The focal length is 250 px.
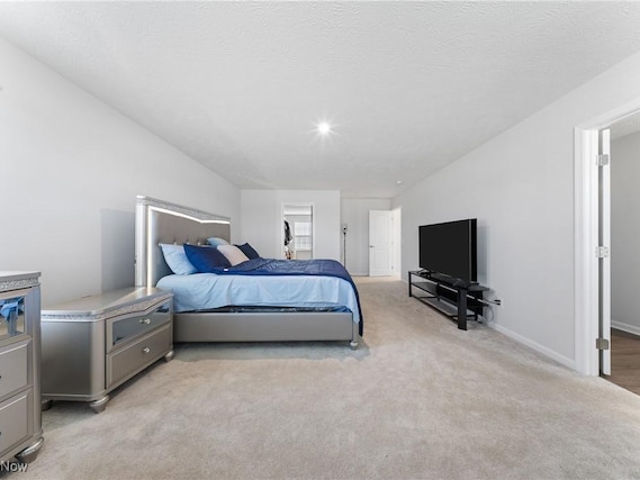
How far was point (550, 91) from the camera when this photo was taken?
6.58ft

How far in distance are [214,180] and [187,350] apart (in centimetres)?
312

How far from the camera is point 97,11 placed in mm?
1358

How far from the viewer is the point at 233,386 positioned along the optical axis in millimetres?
1844

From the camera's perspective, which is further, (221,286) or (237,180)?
(237,180)

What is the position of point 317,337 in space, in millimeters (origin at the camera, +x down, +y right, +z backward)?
(939, -16, -2420)

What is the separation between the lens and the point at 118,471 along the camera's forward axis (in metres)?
1.17

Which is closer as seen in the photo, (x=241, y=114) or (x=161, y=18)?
(x=161, y=18)

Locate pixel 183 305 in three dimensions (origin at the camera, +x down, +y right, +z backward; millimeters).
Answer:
(619, -1288, -2421)

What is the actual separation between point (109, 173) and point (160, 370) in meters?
1.84

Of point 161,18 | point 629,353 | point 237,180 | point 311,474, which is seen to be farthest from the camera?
point 237,180

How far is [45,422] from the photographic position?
58.7 inches

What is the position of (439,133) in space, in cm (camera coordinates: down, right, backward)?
(-122, 137, -284)

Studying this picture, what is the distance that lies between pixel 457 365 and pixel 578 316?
104 centimetres

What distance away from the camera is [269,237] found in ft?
20.3

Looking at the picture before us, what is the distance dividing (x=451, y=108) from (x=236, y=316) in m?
2.79

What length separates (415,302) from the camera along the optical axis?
4.26m

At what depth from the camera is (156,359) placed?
2.06 meters

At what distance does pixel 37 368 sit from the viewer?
125 centimetres

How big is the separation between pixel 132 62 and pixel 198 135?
1241 millimetres

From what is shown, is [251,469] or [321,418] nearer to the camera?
[251,469]

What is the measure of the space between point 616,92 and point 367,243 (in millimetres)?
6004

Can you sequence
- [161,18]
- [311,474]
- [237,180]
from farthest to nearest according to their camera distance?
[237,180], [161,18], [311,474]
